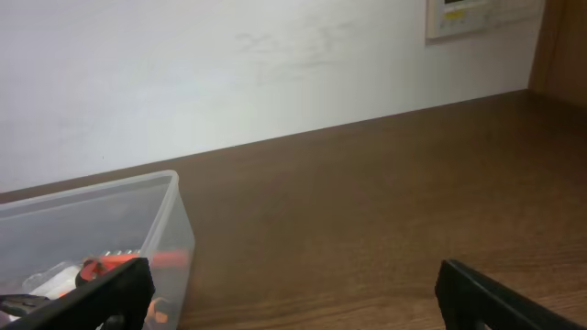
Right now, the container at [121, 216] is 0.33 meters from the gripper tips.
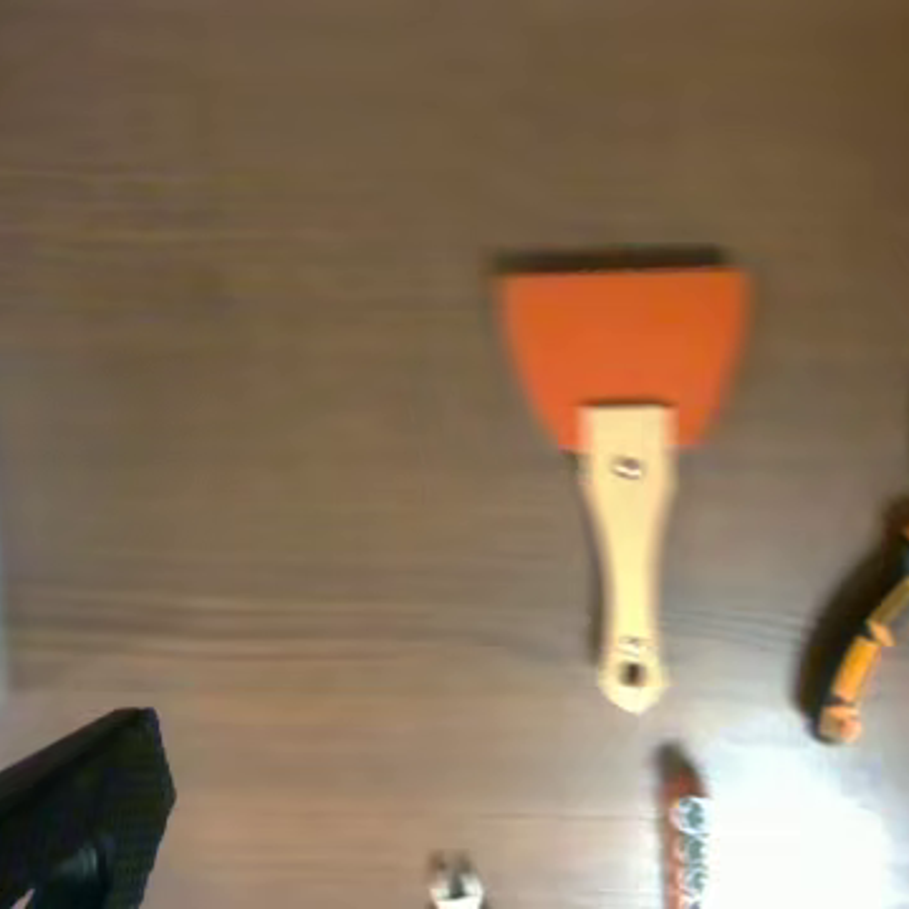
Right now, the orange spatula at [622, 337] is 0.25 meters from the gripper tips.
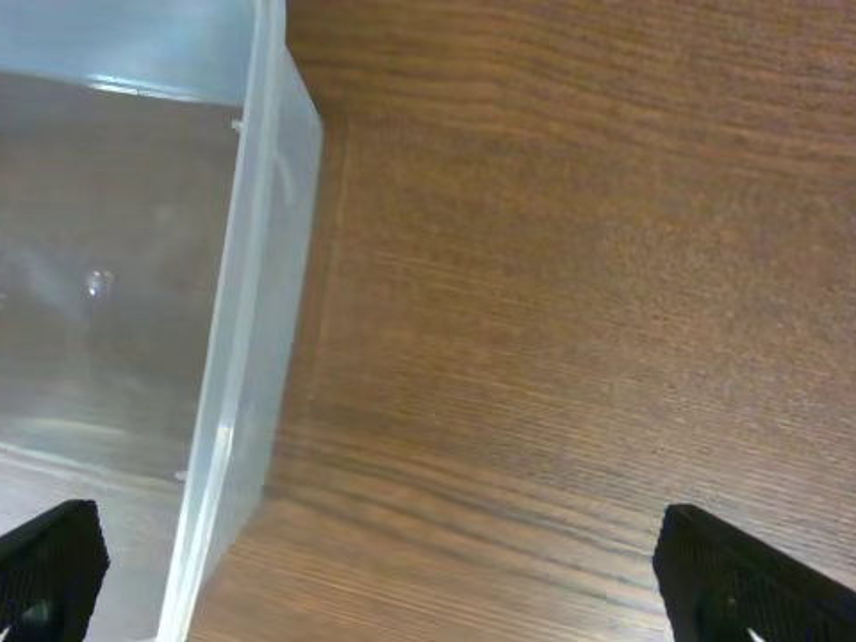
Right now, the container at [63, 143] is 0.23 meters from the gripper tips.
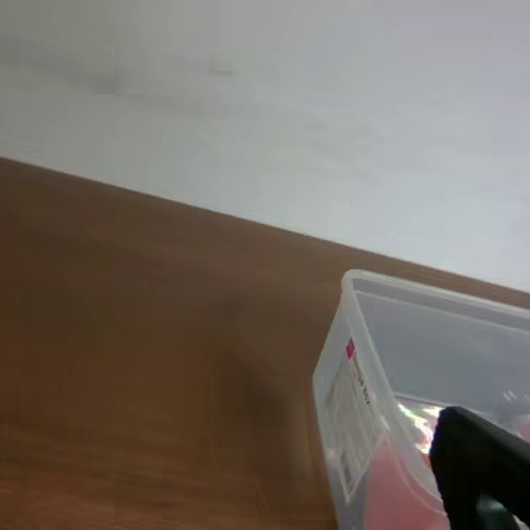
Right now, the container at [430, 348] is 0.33 meters from the gripper tips.
